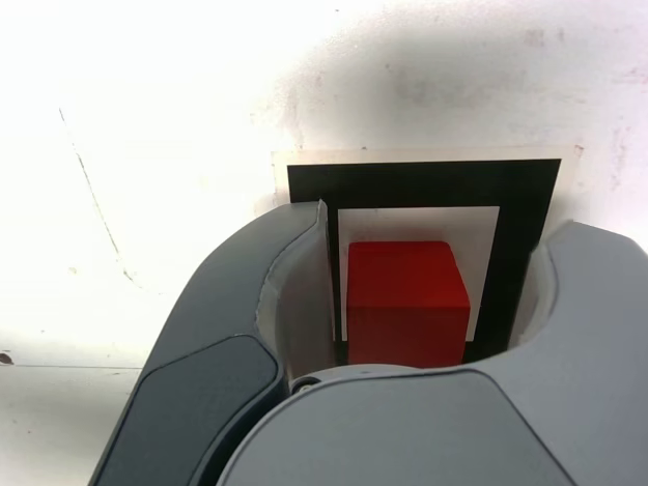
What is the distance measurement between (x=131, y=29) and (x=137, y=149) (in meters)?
0.041

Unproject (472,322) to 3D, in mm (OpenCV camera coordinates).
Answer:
(68, 36, 185)

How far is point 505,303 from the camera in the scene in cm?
17.8

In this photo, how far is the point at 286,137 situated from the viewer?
144 mm

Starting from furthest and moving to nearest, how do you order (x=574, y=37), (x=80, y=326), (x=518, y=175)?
1. (x=80, y=326)
2. (x=518, y=175)
3. (x=574, y=37)

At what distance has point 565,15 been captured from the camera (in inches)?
4.73

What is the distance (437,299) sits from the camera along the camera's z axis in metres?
0.127

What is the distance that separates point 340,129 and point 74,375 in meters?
0.199

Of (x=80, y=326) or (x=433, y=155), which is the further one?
(x=80, y=326)

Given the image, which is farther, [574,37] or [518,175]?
[518,175]

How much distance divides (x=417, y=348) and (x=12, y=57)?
16.6cm

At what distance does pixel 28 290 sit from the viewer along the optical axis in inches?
7.43

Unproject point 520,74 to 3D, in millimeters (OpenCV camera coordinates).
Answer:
(63, -54, 129)

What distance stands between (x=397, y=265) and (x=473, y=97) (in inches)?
2.44

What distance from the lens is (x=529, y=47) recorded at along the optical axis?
125 mm

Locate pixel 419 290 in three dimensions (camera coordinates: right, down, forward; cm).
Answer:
(3.1, 1.5, 13.2)

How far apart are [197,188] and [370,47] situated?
0.081m

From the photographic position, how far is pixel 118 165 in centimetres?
15.3

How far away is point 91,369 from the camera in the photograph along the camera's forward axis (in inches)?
8.50

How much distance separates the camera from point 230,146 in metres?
0.147

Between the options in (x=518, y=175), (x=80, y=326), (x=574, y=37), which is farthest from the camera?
(x=80, y=326)

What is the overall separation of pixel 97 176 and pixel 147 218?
2.4 centimetres

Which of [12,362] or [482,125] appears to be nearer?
[482,125]
